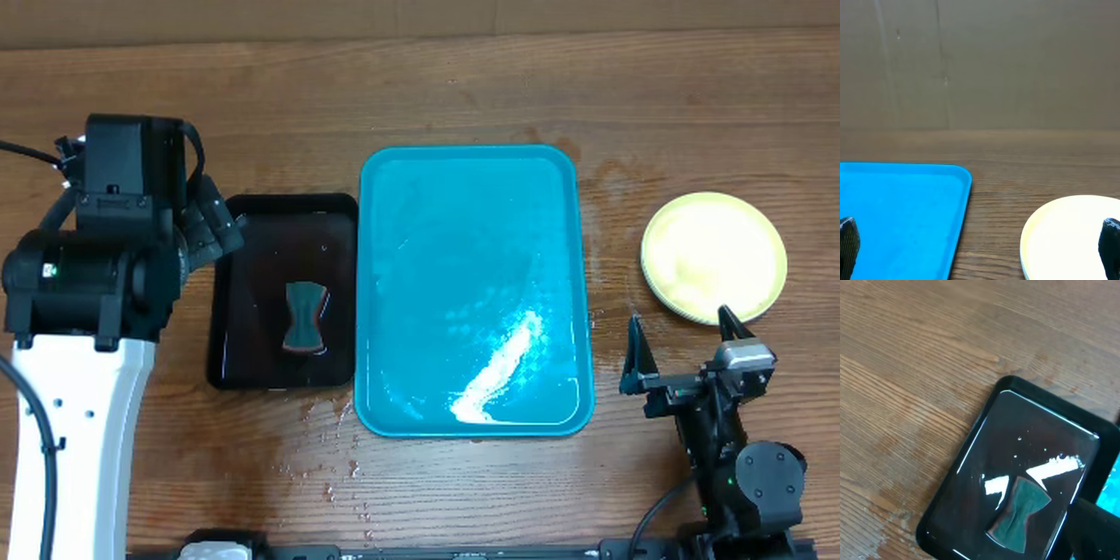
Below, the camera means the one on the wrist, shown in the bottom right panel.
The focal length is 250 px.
Looking down the gripper's axis, how far ahead of the tips is the sponge located at (1018, 508) in centimetres? Answer in a sentence.
Answer:
The sponge located at (1018, 508) is 20.0 cm ahead.
Estimate the left/right move needed to align the gripper with the sponge located at (1018, 508). Use centimetres. Tell me briefly.
Answer:
10.6 cm right, approximately.
Tell me the along-axis distance from the gripper's tips to the black tray located at (1030, 474). Use centimetres. Tell me briefly.
Answer:
22.9 cm.
what sideways move puts the gripper in line with the black tray located at (1030, 474) in centimetres? Tell me briefly.
Answer:
Just about 12.5 cm right.
